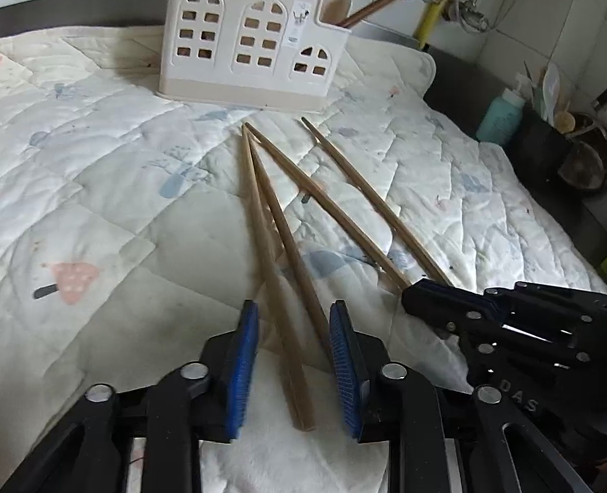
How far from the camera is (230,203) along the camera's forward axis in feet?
0.659

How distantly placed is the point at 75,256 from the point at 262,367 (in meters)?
0.113

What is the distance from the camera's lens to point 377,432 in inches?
2.77

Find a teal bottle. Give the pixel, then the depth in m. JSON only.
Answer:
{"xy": [502, 115], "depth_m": 0.464}

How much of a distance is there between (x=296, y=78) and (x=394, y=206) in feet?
0.572

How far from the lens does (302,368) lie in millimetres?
139

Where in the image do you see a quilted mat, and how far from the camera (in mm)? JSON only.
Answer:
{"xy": [57, 204], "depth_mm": 156}

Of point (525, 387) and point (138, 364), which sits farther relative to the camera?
point (138, 364)

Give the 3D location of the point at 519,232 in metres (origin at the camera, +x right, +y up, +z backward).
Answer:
(0.237, 0.012, -0.293)

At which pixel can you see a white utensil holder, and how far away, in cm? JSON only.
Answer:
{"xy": [250, 43], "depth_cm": 26.5}

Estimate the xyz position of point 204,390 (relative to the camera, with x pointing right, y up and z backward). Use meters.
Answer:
(-0.026, -0.039, -0.077)

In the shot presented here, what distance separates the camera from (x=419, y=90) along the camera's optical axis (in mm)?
527

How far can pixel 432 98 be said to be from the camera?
56.5 centimetres

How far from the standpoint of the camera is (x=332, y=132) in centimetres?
31.6

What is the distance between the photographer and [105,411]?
0.061 meters

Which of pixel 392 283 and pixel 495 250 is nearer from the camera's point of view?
pixel 392 283

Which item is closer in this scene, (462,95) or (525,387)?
(525,387)

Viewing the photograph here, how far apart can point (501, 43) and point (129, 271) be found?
2.503 feet

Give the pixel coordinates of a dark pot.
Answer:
[582,157]

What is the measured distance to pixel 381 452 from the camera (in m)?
0.119

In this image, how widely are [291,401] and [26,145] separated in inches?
10.69
